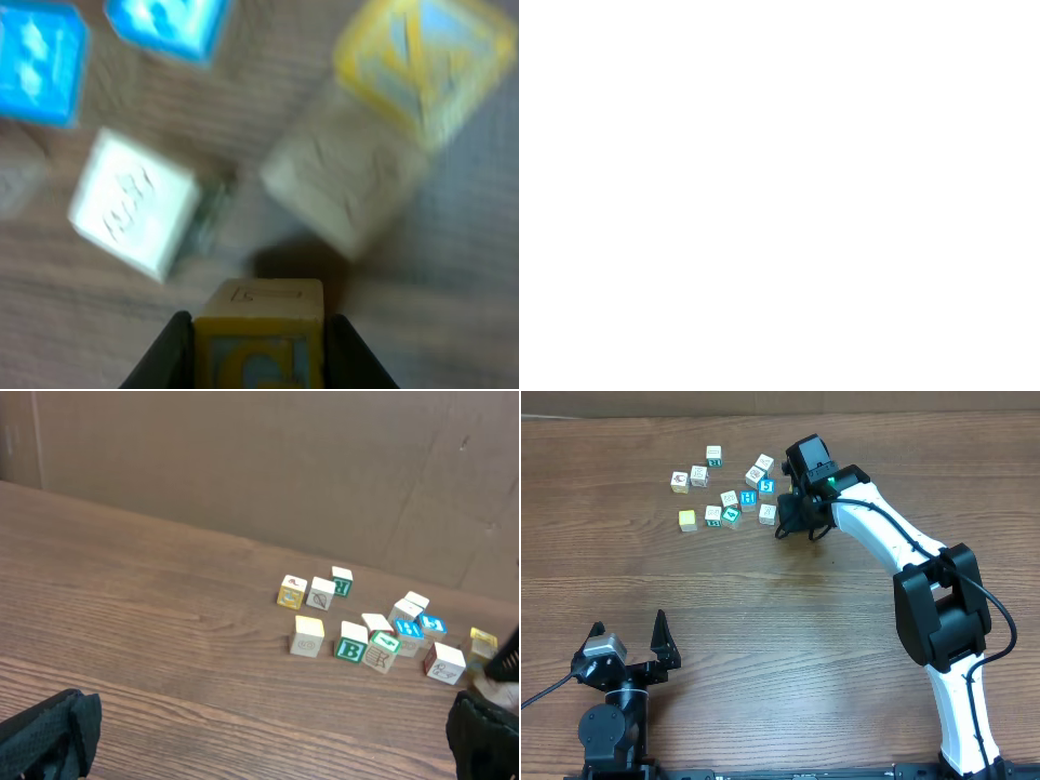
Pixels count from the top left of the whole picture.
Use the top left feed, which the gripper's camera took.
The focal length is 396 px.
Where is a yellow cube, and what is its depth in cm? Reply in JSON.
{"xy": [427, 44], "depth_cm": 8.7}
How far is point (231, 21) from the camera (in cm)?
10.2
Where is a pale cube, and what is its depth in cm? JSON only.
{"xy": [348, 182], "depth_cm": 9.2}
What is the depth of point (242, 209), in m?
0.130
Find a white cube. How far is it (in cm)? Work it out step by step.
Pixel: (138, 204)
Edge pixels: (109, 252), (158, 153)
Size in the image = sqrt((158 - 109)^2 + (252 - 153)^2) = 110 px
Actual size ≈ 3.1 cm
Distance from the camera = focal length * actual size / size in the image = 396 * 3.1 / 110 = 11.2 cm
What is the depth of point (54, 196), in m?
0.147
